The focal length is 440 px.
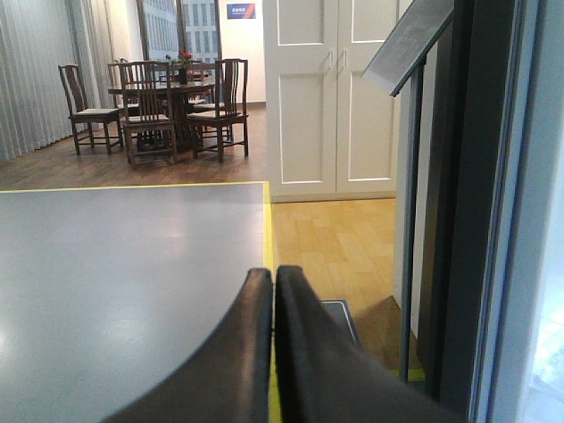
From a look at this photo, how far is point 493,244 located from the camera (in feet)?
1.421

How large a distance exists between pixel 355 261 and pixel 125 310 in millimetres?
1118

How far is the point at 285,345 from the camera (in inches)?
3.81

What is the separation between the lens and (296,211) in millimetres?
2994

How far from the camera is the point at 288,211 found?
9.795ft

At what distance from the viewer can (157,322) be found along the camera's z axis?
179.9 cm

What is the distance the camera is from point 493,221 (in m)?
0.427

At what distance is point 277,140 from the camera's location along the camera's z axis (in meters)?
3.056

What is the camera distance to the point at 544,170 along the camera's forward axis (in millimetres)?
396

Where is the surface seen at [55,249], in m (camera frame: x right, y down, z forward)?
(-1.332, 0.223, 2.572)

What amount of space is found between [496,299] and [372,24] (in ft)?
8.720

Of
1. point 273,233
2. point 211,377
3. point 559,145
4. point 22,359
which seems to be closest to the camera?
point 211,377

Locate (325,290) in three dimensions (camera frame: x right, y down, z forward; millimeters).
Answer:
(195, 356, 1993)

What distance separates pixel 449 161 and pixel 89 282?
2.095m

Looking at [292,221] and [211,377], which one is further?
[292,221]

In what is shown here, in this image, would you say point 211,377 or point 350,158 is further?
point 350,158

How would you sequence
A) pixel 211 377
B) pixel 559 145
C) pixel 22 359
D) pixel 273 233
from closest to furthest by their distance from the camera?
pixel 211 377 < pixel 559 145 < pixel 22 359 < pixel 273 233

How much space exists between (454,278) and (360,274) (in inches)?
66.05

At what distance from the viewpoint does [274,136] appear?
3.038 meters

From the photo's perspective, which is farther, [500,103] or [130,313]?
[130,313]

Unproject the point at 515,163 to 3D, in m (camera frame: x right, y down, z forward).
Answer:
(0.214, -0.044, 0.406)

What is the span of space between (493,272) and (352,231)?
2.170 metres

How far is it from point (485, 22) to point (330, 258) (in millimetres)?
1950
